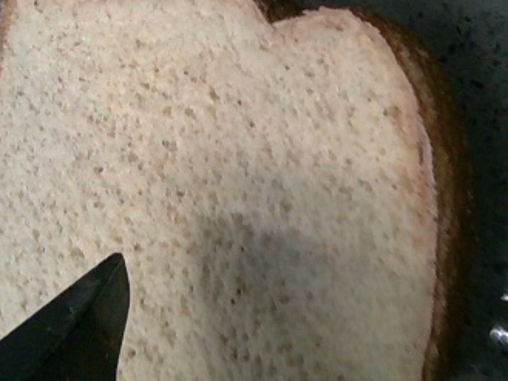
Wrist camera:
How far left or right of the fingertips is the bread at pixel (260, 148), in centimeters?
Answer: left 1.8
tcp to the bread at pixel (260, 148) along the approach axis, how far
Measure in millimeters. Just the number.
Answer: 17
